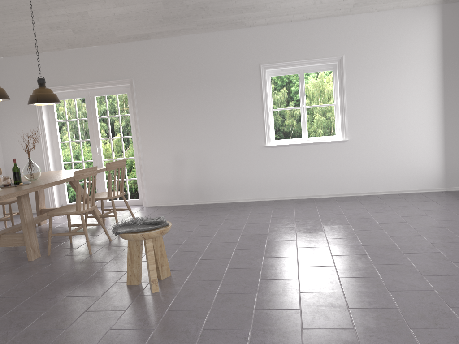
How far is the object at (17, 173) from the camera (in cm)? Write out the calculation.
Endpoints: (14, 158), (18, 185)
Real size ~ 31.5 cm
Apparent size = sqrt((18 - 14)**2 + (185 - 158)**2) = 27 px
Focal length ~ 400 px
Depth = focal length * real size / apparent size = 400 * 31.5 / 27 = 466.7 cm
